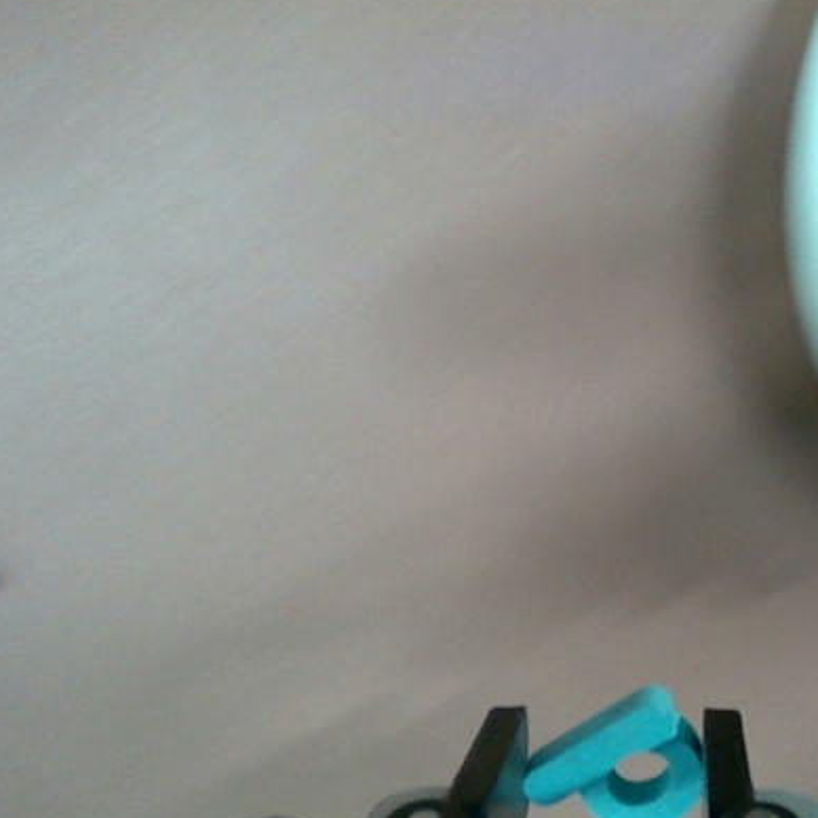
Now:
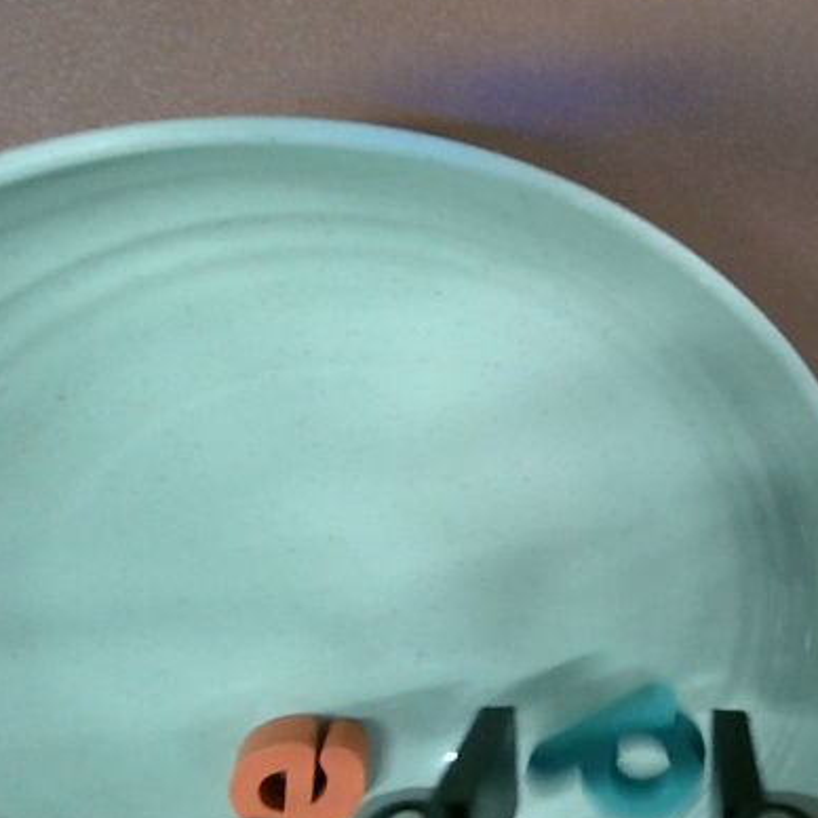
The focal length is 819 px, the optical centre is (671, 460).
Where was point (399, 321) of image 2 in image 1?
out of view
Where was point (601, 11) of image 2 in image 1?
out of view
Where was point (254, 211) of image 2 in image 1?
out of view
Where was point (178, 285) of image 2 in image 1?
out of view
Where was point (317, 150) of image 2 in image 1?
out of view
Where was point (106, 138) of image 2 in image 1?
out of view
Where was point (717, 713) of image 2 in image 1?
on the gripper
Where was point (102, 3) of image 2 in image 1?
out of view
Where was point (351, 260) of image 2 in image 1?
out of view
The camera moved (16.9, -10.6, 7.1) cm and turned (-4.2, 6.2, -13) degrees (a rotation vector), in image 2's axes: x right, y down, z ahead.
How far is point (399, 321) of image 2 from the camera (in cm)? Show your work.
Same point in image 1: out of view, so can't triangulate
Depth by eye ≈ 13.8 cm
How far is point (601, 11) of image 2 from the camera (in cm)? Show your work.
Same point in image 1: out of view, so can't triangulate
Depth by eye ≈ 13.2 cm
